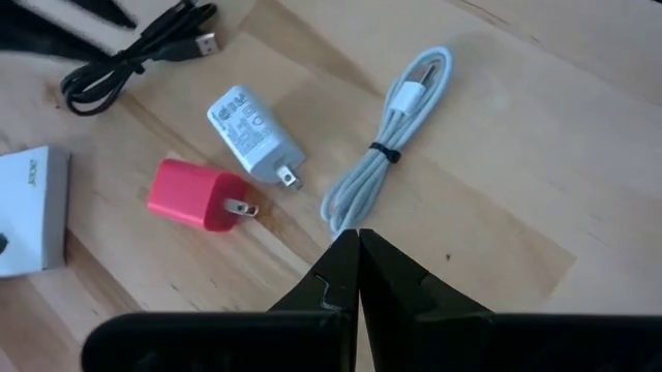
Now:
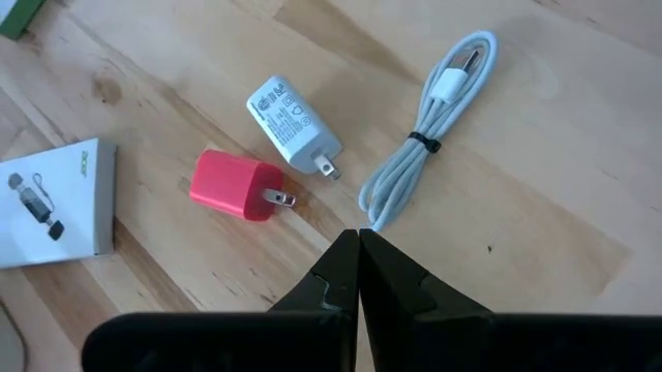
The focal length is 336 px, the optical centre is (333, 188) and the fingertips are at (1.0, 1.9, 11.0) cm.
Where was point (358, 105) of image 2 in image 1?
[321, 116]
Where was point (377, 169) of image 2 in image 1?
[339, 179]
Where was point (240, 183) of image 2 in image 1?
[201, 193]
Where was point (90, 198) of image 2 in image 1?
[39, 210]
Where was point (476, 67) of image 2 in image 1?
[433, 80]
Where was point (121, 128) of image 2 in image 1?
[75, 135]
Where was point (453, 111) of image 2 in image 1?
[413, 122]
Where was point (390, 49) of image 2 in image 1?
[354, 61]
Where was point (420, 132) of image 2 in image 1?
[381, 142]
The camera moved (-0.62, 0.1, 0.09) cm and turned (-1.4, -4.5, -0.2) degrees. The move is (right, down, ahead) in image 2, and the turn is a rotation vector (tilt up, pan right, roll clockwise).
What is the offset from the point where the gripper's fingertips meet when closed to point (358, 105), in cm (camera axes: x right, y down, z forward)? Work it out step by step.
Same point in image 1: (321, 116)
Lens distortion: small
With the camera's turn undone = (321, 116) rotated by (1.4, 4.5, 0.2) degrees = (348, 107)
Disparity in x = 348 - 358 = -10 px
Pixels from centre = 348 - 333 = 15 px
Depth = (focal length * move right - pixels from centre * move ahead) / disparity = (336 * (-0.62) - 15 * 0.09) / (-10) = (-208.32 - 1.35) / (-10) = -209.67 / (-10) = 21.0 cm
Right of the camera = (x - centre x) * depth / focal length = (358 - 333) * 21.0 / 336 = 1.6 cm
Down from the camera = (y - centre y) * depth / focal length = (105 - 188) * 21.0 / 336 = -5.2 cm
Offset = (right, down, depth) - fingertips = (1.6, -5.2, 21.0) - (1.0, 1.9, 11.0) = (0.6, -7.1, 10.0) cm
Between the fingers? no
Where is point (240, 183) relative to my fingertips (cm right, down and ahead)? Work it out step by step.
Same point in image 1: (201, 193)
Lens distortion: small, but the shift is too small to rely on once the turn is undone
Estimated depth ≈ 18.1 cm
Right of the camera = (x - centre x) * depth / focal length = (240 - 333) * 18.1 / 336 = -5.0 cm
Down from the camera = (y - centre y) * depth / focal length = (183 - 188) * 18.1 / 336 = -0.3 cm
Offset = (right, down, depth) - fingertips = (-5.0, -0.3, 18.1) - (1.0, 1.9, 11.0) = (-6.0, -2.2, 7.1) cm
Between the fingers? no
